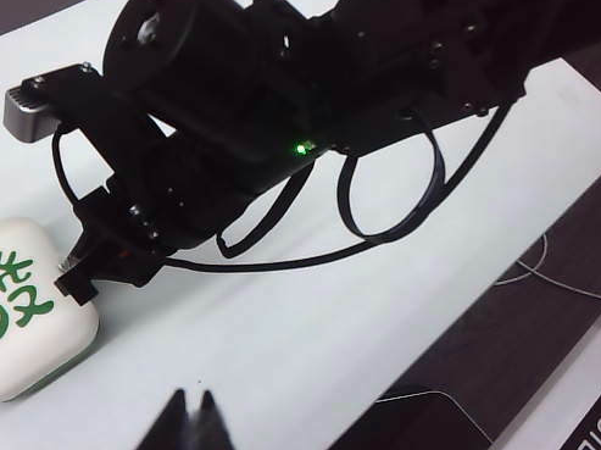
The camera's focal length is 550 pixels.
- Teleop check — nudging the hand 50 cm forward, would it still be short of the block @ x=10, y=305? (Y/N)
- N
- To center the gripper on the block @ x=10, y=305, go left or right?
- Left
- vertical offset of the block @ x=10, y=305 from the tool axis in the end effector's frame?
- 15.0 cm down
